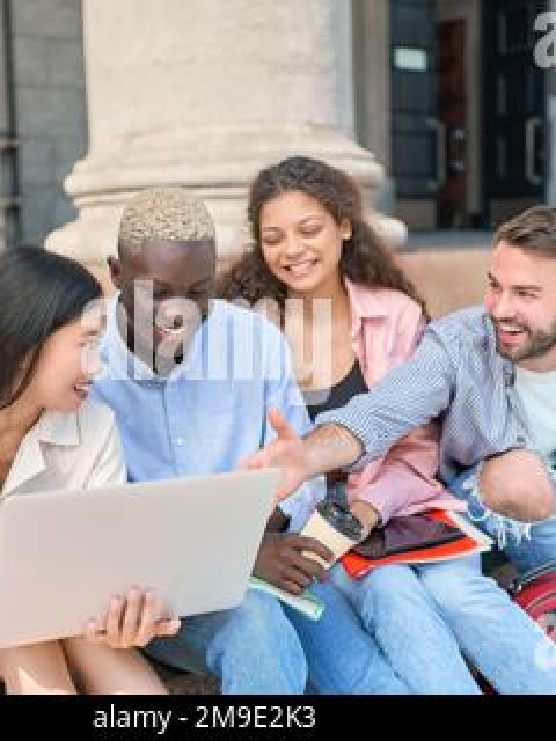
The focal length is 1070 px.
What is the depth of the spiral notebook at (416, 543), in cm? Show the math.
Edges: (339, 563), (485, 533)
Actual size ≈ 34.4 cm
Apparent size = √((485 - 339)² + (563 - 533)²) = 149 px
Distance = focal length · actual size / apparent size = 1070 · 34.4 / 149 = 247.0 cm
